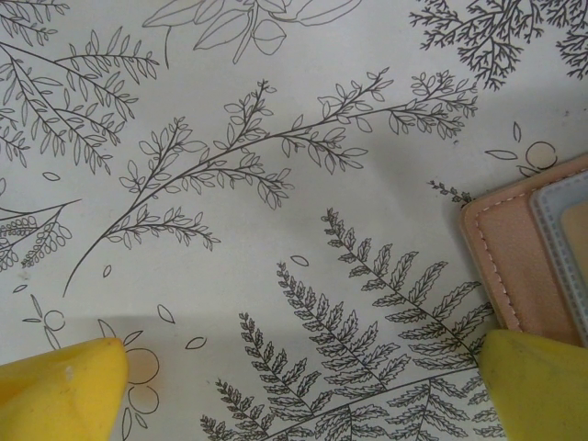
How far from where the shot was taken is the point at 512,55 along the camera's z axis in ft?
0.300

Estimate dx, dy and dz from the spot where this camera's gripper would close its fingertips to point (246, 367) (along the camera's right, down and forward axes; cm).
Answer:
(-1.6, 0.8, 0.8)

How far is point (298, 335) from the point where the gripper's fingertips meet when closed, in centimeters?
0.7

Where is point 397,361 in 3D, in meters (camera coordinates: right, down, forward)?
(0.027, 0.038, 0.097)

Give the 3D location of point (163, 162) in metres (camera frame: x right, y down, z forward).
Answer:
(-0.039, -0.017, 0.104)

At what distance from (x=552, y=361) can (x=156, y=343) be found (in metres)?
0.099

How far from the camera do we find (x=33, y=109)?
0.357ft

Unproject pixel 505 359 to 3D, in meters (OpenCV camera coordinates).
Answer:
(0.049, 0.033, 0.083)

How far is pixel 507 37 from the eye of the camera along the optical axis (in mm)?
91

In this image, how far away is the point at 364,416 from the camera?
0.321 feet

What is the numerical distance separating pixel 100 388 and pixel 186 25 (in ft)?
0.324

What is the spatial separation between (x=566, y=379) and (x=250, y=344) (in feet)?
0.239

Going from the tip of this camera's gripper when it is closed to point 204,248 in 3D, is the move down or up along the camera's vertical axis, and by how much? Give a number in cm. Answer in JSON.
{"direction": "up", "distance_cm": 2.6}

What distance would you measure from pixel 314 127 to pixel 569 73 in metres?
0.066

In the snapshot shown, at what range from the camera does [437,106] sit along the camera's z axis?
94 millimetres

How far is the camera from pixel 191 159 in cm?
10.3

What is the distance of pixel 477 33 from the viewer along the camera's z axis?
9.2cm

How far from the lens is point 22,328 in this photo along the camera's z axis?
111mm

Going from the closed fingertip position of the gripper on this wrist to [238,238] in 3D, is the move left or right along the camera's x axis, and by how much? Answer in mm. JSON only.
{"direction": "left", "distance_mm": 18}

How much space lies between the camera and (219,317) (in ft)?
0.337
